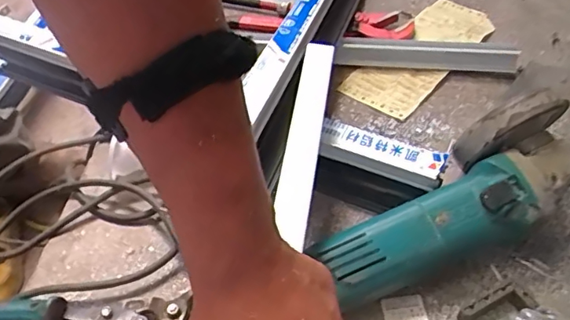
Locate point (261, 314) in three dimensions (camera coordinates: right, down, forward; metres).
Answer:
(-0.011, 0.076, 0.267)

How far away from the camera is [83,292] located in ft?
1.486

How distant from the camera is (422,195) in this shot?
454 millimetres

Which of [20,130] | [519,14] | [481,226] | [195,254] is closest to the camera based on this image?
[195,254]

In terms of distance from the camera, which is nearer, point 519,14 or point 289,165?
point 289,165

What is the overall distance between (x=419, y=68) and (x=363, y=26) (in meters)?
0.095

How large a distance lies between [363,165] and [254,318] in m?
0.243

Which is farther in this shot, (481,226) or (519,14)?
(519,14)

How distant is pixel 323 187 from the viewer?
511 millimetres

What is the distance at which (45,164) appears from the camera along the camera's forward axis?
2.841 feet

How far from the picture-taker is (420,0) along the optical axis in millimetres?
696

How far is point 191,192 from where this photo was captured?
0.829ft

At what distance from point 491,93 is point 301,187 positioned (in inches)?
9.84

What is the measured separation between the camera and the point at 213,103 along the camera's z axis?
244 millimetres

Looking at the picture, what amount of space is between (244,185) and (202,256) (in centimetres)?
4.1

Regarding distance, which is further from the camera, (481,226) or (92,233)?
(92,233)

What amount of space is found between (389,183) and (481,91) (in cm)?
18.3

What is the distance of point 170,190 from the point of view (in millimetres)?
261

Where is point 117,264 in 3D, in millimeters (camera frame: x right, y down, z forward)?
(-148, 93, 480)

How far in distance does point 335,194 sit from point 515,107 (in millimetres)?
173

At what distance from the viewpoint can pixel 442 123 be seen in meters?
0.556

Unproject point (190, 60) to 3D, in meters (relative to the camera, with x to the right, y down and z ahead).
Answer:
(-0.042, -0.044, 0.239)

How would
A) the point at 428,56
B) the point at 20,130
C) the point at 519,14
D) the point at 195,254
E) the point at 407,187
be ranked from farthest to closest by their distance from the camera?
the point at 20,130 > the point at 519,14 > the point at 428,56 > the point at 407,187 > the point at 195,254
